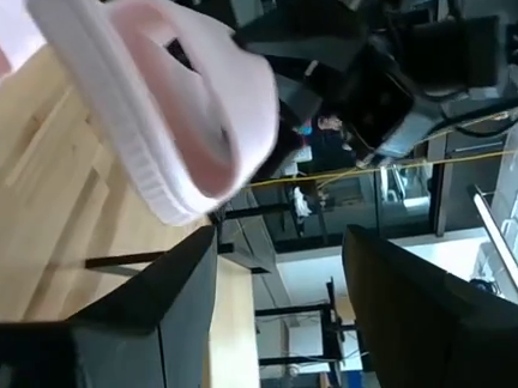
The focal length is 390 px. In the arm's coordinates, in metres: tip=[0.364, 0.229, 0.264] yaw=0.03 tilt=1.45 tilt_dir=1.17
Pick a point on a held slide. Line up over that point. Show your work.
Held slide: at (182, 115)
Spot straight below the gripper: left of the picture
Error right in the picture ≈ 0.012 m
Error up in the picture ≈ 0.091 m
Picture right, in the arm's axes = (cos(yaw), sin(yaw)) = (cos(0.03), sin(0.03)) = (1.000, 0.030)
Picture up, in the arm's axes = (-sin(yaw), cos(yaw)) = (-0.030, 1.000)
Move = error right × picture right + error up × picture up = 0.012 × (1.000, 0.030) + 0.091 × (-0.030, 1.000) = (0.009, 0.091) m
New position = tip + move = (0.364, 0.229) + (0.009, 0.091) = (0.373, 0.320) m
Distance to move = √(0.009² + 0.091²) = 0.091 m
Lined up before moving (within 0.02 m)? 0.091 ≥ 0.02, so no
